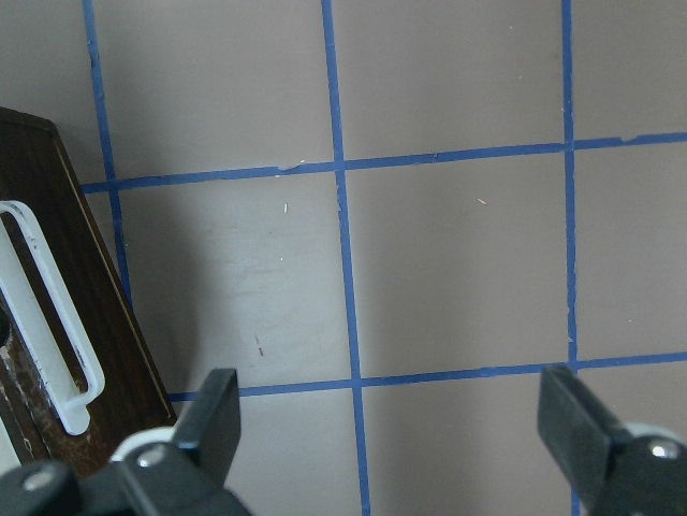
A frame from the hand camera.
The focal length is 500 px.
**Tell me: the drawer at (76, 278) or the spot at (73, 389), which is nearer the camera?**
the spot at (73, 389)

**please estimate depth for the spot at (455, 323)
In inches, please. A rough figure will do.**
21 in

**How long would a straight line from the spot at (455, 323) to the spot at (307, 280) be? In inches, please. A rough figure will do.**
7 in

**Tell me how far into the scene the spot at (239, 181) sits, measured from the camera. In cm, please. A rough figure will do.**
52 cm

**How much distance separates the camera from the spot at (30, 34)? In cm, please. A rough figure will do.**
50 cm

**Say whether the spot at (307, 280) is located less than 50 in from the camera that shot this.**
yes

